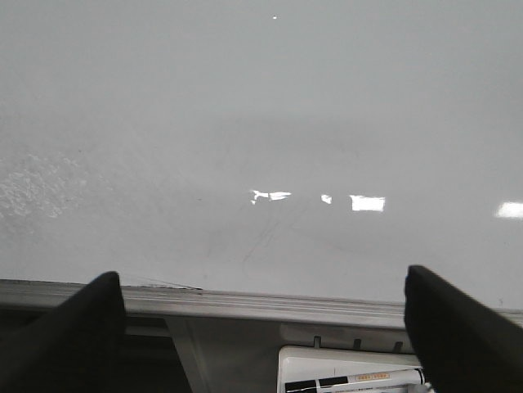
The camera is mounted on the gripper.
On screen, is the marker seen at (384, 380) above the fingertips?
no

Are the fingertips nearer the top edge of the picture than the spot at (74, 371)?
yes

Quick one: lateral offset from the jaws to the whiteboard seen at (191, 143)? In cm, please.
5.3 centimetres to the left

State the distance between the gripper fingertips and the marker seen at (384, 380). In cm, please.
around 34.9 centimetres

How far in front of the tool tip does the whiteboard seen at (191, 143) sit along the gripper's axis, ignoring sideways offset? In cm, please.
around 19.7 centimetres

